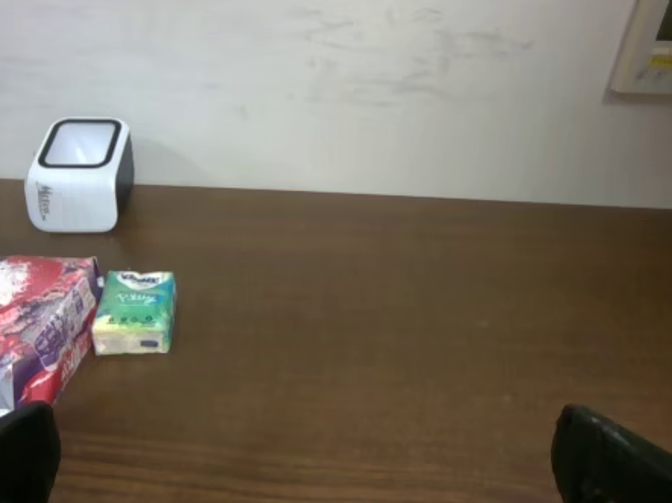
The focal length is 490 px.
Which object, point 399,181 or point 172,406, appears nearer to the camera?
point 172,406

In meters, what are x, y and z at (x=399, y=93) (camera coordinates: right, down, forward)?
(0.074, -0.187, 0.585)

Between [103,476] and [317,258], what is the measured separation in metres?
0.28

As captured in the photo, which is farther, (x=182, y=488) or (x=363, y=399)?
(x=363, y=399)

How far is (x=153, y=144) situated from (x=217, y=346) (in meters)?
0.34

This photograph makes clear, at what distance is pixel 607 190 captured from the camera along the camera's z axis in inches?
25.98

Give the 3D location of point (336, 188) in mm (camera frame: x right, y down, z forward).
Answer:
(-1, -82, 642)

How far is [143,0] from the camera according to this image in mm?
522

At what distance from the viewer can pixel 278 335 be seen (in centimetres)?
38.3

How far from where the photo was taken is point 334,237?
0.54 metres

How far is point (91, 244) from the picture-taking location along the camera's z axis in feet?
1.57

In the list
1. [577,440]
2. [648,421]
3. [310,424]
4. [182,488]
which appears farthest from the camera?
[648,421]

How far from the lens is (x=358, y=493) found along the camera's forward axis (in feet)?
0.89

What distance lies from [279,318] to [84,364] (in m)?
0.15

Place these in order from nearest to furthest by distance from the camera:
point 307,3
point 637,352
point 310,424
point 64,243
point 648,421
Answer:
point 310,424 → point 648,421 → point 637,352 → point 64,243 → point 307,3

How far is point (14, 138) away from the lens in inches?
23.16

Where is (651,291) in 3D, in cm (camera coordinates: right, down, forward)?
(30.0, 3.8, 48.9)

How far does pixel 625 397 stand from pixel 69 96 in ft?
2.08

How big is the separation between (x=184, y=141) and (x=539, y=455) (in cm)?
50.3

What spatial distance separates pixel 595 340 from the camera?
1.363 ft

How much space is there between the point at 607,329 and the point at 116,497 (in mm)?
393

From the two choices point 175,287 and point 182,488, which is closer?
point 182,488

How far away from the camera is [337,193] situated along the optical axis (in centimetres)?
64.5
